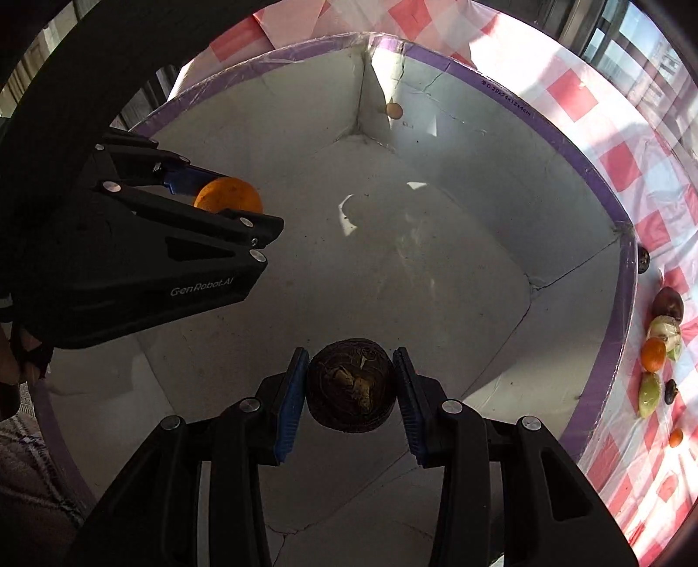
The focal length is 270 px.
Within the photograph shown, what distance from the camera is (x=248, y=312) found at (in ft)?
0.608

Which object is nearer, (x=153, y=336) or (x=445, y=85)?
(x=445, y=85)

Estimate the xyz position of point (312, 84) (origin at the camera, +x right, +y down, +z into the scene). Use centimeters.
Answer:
(-3.0, -16.0, 16.3)

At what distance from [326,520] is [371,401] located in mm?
128

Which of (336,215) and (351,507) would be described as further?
(336,215)

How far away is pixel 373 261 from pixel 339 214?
0.050 metres

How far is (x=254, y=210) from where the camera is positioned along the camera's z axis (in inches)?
5.35

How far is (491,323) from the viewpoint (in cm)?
18.8

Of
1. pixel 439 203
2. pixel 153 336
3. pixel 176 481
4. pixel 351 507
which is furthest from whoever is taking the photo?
pixel 439 203

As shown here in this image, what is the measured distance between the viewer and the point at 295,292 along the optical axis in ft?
0.630

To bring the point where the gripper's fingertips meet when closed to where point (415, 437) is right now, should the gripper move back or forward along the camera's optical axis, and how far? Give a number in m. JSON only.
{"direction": "back", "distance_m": 0.056}

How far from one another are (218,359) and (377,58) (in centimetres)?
26.5

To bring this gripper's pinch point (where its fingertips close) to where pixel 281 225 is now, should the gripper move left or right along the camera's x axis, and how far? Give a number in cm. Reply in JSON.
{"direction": "left", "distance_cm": 4.1}

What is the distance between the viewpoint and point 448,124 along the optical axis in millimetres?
175

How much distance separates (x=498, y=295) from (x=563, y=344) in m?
0.088

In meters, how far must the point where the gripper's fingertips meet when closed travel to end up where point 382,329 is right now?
0.061

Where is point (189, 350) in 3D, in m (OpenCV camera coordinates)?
(-0.121, 0.045, 0.173)

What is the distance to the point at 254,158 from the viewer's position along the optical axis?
19.2 centimetres

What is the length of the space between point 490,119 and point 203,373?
277 mm

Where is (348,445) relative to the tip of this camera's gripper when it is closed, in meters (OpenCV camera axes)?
(-0.002, 0.067, 0.029)

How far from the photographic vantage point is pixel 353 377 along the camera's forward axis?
100mm

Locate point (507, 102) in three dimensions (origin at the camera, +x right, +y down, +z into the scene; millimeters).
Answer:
(106, -126, 125)

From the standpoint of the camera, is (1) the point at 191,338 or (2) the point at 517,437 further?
(1) the point at 191,338

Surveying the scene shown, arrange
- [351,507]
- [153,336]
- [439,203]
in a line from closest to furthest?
[351,507] → [153,336] → [439,203]

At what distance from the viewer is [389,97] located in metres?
0.190

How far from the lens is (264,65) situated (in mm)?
126

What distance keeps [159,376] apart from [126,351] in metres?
0.044
